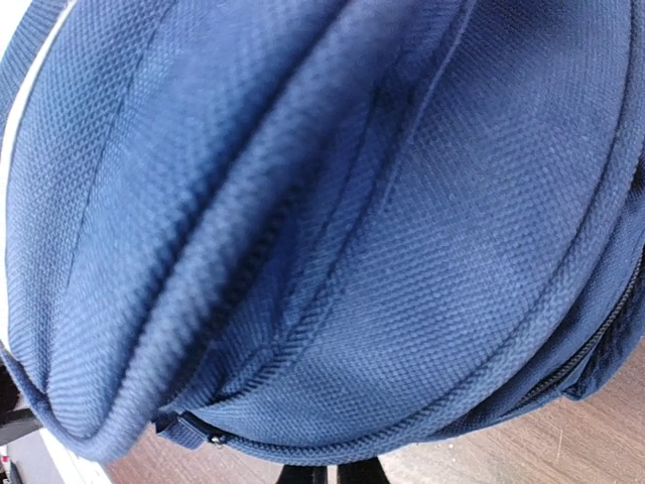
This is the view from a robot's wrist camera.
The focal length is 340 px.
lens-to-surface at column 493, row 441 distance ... 5.3 in
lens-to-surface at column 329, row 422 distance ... 2.4 in
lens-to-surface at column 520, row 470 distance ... 4.9 in
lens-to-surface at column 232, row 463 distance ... 7.5 in
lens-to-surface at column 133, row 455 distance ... 9.1 in
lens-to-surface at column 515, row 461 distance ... 5.0 in
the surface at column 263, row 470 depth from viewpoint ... 7.1 in
